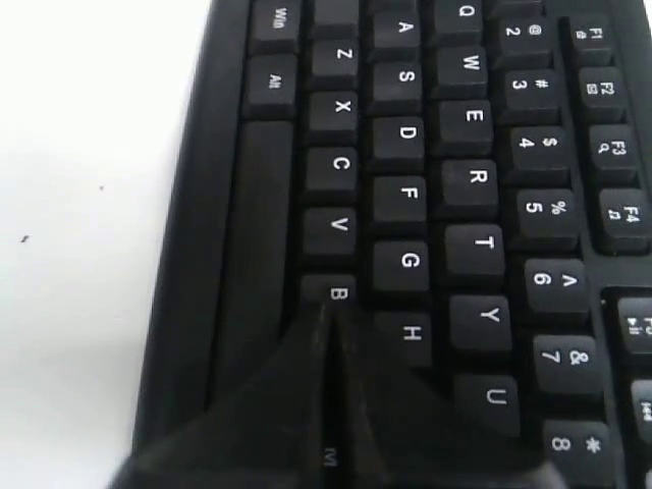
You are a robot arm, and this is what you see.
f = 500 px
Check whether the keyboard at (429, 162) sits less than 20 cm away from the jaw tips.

Yep

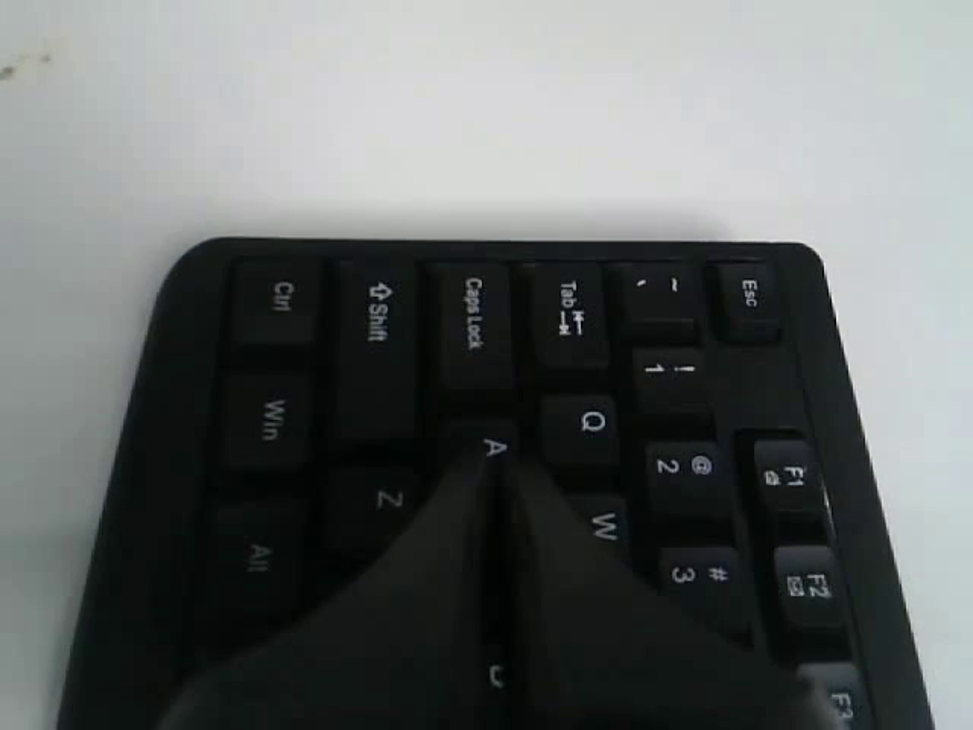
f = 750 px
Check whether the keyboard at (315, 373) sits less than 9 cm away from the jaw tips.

Yep

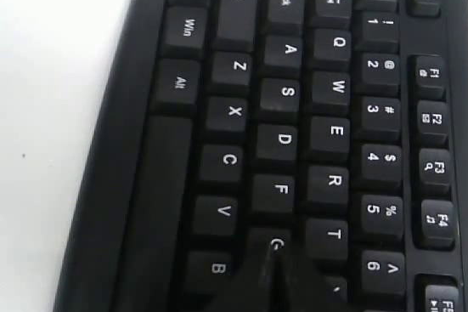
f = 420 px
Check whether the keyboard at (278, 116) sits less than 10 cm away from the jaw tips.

Yep

